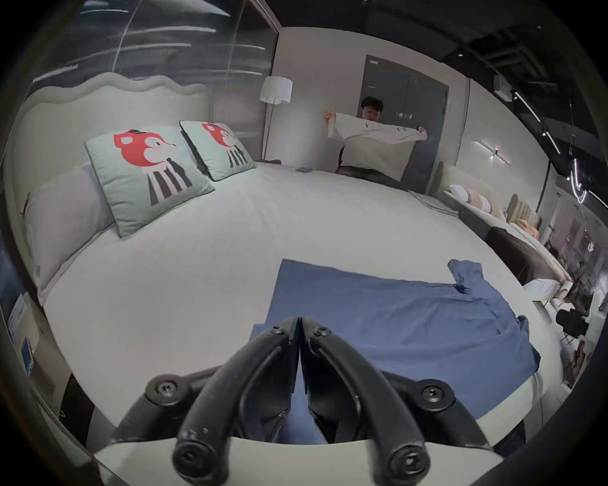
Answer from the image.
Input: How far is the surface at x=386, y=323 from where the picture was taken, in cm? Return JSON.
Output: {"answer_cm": 25.7}
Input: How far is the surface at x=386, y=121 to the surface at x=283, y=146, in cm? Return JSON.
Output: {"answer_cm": 166.0}
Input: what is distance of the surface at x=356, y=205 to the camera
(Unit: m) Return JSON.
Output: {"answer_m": 0.714}
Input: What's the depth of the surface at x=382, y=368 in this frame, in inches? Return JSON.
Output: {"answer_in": 7.6}
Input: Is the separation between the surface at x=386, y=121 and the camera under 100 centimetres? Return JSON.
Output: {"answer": false}
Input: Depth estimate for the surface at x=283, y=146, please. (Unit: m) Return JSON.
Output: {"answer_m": 2.562}
